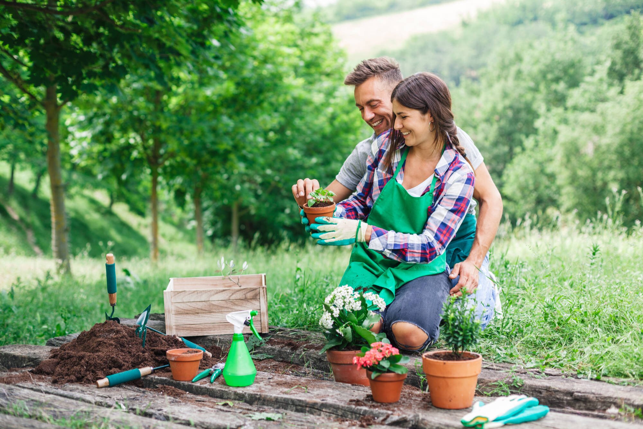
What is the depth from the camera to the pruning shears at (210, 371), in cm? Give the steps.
Edges: (193, 382), (224, 363)
True size across the line of sight ≈ 20.0 cm
Size in pixels = √((224 - 193)² + (382 - 363)²) = 36 px
Focal length ≈ 490 px
Depth = focal length · true size / size in pixels = 490 · 20.0 / 36 = 272.2 cm
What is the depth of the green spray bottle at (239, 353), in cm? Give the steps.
Edges: (235, 311), (240, 386)
True size across the line of sight ≈ 38.6 cm
Size in pixels = √((240 - 235)² + (386 - 311)²) = 75 px
Depth = focal length · true size / size in pixels = 490 · 38.6 / 75 = 252.2 cm
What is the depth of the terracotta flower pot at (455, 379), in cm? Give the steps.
Edges: (422, 365), (481, 365)
True size across the line of sight ≈ 25.8 cm
Size in pixels = 481 - 422 = 59 px
Depth = focal length · true size / size in pixels = 490 · 25.8 / 59 = 214.3 cm
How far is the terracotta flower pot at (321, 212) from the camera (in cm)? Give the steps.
Edges: (303, 209), (335, 207)
True size across the line of sight ≈ 17.9 cm
Size in pixels = √((335 - 303)² + (209 - 207)²) = 32 px
Depth = focal length · true size / size in pixels = 490 · 17.9 / 32 = 274.1 cm
